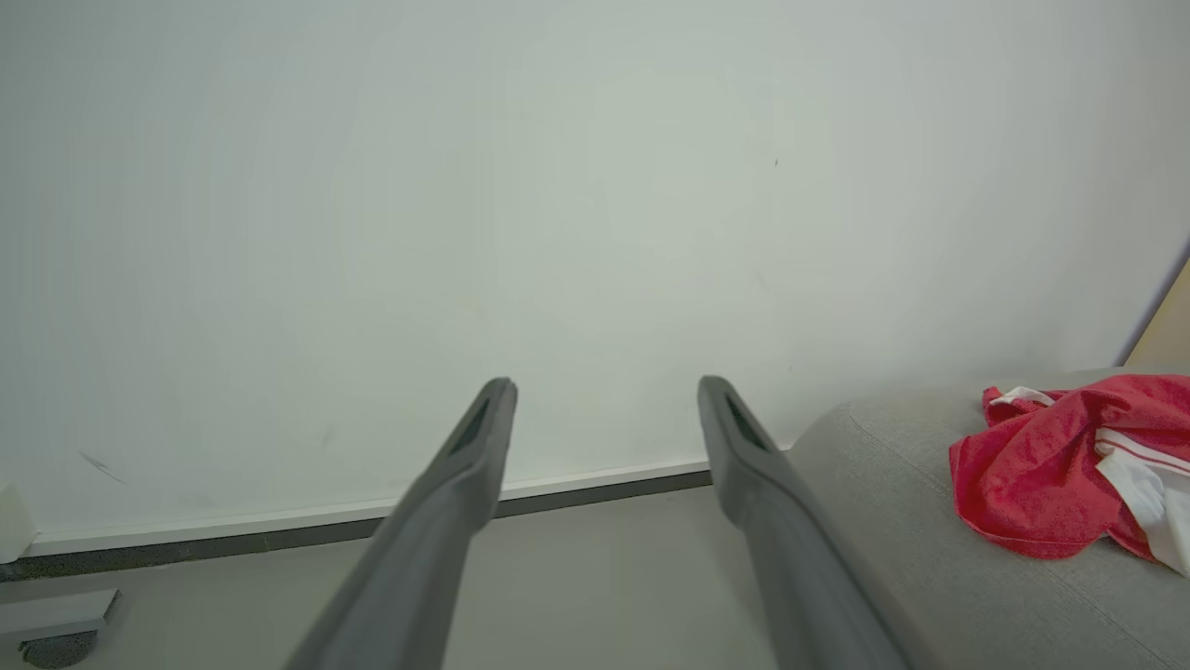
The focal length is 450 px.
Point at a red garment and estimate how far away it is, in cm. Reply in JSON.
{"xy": [1038, 503], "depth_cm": 38.2}
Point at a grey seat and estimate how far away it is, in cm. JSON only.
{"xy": [1010, 610], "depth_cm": 37.9}
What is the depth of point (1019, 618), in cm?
37.2
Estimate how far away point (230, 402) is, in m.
0.551
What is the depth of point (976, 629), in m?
0.397
